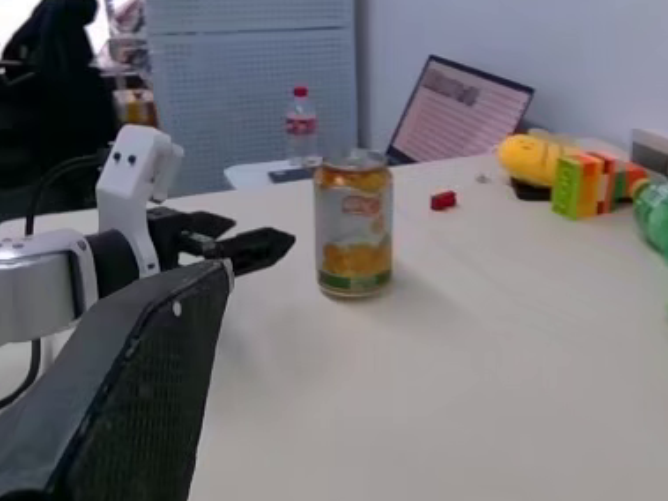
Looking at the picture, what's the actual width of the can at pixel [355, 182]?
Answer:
6.1 cm
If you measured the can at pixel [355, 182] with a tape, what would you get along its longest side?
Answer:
11.8 cm
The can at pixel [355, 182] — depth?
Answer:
54.2 cm
